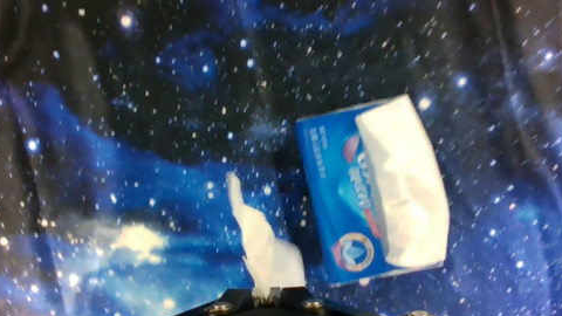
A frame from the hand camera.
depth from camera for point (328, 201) About 42.2 cm.
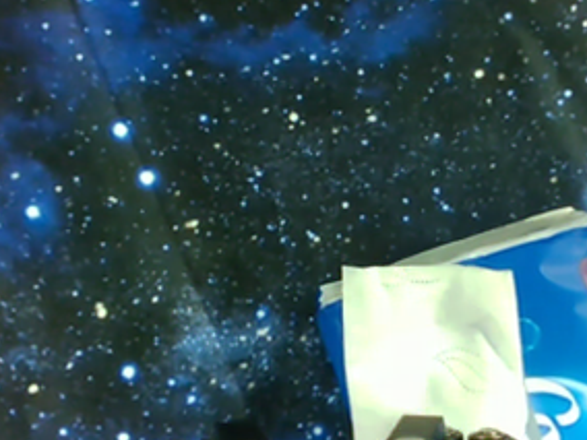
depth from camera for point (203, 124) About 31.6 cm.
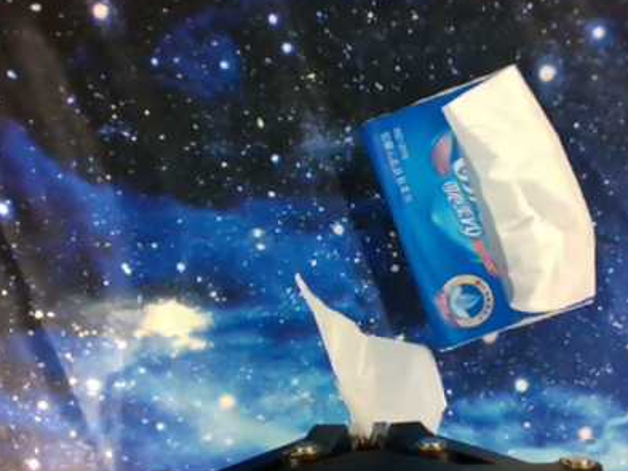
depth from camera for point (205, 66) About 44.2 cm.
